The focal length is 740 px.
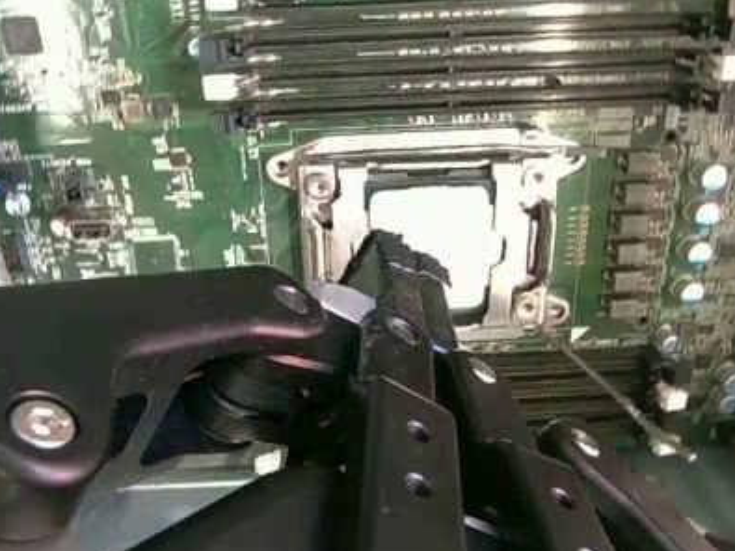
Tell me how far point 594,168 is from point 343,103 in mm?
85

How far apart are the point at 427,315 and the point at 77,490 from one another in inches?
3.34

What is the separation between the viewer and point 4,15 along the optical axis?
218mm

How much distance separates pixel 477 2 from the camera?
22.0 cm

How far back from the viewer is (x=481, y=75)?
23.0 centimetres

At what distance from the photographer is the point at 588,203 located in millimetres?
250

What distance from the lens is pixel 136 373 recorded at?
0.279 ft

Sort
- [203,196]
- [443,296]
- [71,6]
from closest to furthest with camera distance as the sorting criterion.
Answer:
[443,296]
[71,6]
[203,196]

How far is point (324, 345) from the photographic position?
0.115 meters

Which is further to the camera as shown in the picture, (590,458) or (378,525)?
(590,458)

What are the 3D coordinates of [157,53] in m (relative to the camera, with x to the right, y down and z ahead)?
(-0.063, -0.067, 0.224)

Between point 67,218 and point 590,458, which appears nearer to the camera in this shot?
point 590,458

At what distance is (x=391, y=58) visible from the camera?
22.7 centimetres

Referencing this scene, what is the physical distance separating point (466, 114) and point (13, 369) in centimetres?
18.7

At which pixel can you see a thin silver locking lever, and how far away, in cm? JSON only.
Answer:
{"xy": [618, 391], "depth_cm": 27.8}

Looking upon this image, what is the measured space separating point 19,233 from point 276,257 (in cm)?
8.6

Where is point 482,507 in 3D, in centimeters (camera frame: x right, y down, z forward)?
(1.5, 3.1, 9.8)

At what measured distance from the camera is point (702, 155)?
246 mm
